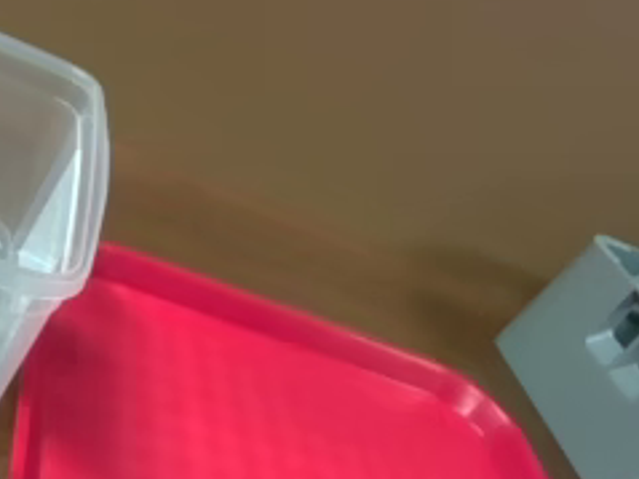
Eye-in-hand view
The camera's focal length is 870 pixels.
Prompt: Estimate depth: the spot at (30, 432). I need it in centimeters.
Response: Depth: 32.0 centimeters.

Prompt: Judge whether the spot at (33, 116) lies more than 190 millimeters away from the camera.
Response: Yes.

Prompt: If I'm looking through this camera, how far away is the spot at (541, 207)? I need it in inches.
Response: It's about 27.9 inches away.

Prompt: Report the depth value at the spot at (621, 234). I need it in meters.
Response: Approximately 0.741 meters.

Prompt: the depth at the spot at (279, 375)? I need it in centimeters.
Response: 46.7 centimeters, roughly.

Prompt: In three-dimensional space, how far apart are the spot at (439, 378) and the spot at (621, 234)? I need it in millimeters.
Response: They're about 268 millimeters apart.

